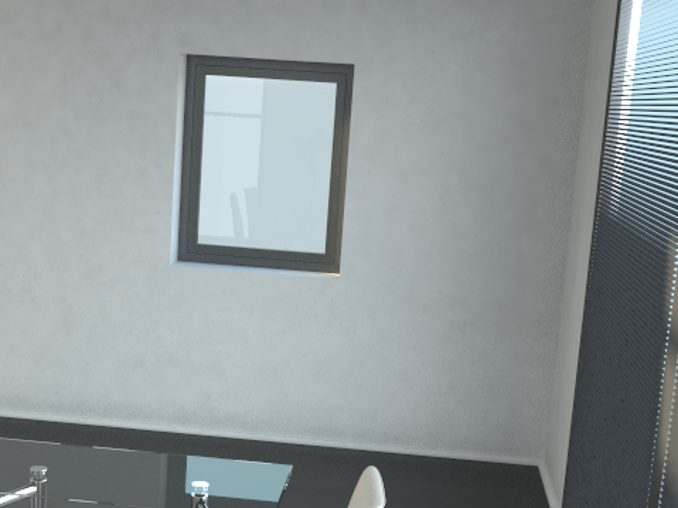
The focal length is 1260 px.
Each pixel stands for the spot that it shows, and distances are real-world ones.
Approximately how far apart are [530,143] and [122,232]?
7.08 feet

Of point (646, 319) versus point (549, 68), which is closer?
point (646, 319)

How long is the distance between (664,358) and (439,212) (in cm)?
284

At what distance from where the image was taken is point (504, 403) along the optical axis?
21.6 ft

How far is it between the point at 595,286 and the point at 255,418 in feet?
7.25

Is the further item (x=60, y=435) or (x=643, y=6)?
(x=60, y=435)

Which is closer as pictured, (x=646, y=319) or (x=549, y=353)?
(x=646, y=319)

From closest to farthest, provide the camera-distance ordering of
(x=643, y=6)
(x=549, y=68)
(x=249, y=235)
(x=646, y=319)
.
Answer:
(x=646, y=319) < (x=643, y=6) < (x=549, y=68) < (x=249, y=235)

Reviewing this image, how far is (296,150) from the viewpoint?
6.72 meters

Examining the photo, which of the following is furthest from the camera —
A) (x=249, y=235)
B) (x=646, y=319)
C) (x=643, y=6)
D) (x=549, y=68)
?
(x=249, y=235)

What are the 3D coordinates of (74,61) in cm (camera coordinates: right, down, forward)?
(-137, -99, 653)

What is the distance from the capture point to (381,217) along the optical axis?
651 cm

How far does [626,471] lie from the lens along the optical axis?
4.11 meters

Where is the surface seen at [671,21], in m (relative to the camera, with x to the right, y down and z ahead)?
(1.08, -0.75, 4.20)

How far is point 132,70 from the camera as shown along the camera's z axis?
6.51m

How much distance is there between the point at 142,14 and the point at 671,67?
10.5 ft

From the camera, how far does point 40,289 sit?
6.69 meters

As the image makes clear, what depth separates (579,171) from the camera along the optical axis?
20.4ft

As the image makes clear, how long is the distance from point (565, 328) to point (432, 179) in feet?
3.35

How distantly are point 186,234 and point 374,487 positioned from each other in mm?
4102

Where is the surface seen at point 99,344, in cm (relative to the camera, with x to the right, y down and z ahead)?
(-129, 49, 670)

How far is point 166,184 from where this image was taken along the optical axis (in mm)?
6569

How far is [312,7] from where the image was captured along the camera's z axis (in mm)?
6412
